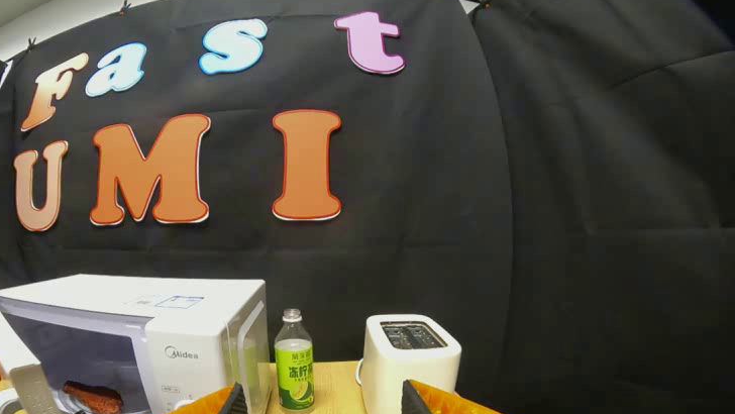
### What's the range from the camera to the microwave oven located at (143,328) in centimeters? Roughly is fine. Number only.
26

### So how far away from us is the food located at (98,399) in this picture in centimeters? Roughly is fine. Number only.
26

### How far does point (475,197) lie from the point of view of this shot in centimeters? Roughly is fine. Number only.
87

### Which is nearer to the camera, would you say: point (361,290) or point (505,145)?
point (361,290)

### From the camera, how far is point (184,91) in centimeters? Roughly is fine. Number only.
75

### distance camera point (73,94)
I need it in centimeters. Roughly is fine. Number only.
67

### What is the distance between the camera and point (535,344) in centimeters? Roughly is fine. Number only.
71

